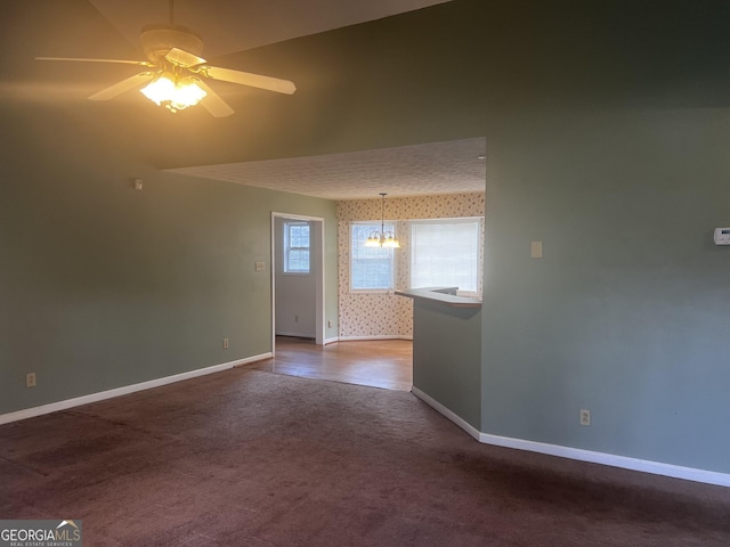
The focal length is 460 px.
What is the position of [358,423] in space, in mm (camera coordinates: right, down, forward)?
(-53, 1276, 3879)

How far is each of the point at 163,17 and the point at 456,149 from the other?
3.01 meters

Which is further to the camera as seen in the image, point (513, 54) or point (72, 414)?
point (72, 414)

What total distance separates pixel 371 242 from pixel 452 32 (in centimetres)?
393

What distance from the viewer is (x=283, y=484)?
2832mm

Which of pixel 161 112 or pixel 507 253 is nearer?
pixel 507 253

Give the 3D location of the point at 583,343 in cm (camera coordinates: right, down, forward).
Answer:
(151, 49, 316)

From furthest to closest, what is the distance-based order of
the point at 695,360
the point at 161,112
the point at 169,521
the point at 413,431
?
the point at 161,112 → the point at 413,431 → the point at 695,360 → the point at 169,521

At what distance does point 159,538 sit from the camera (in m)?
2.30

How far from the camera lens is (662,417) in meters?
2.97

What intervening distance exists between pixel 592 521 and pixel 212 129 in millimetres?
4442

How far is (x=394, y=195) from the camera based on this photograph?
7.04 meters

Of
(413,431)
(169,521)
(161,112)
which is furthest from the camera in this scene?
(161,112)

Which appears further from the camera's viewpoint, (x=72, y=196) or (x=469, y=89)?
(x=72, y=196)

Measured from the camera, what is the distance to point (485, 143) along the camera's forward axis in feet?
11.3

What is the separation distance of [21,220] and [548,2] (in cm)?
446

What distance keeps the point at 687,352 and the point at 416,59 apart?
2803mm

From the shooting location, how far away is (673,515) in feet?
8.25

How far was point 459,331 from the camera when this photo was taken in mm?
3859

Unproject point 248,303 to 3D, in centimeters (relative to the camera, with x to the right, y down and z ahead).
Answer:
(-156, 40, 609)

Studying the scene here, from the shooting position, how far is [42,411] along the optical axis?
4.04 m

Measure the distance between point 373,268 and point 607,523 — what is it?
5.83 m

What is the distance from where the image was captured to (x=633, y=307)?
303 centimetres
